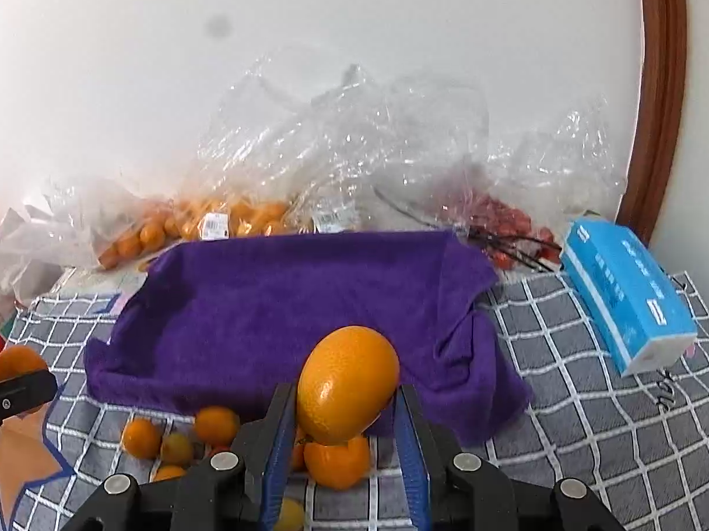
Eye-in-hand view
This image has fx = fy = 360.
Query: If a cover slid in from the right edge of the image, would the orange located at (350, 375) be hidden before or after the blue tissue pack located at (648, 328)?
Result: after
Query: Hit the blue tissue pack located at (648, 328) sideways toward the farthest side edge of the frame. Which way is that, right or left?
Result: left
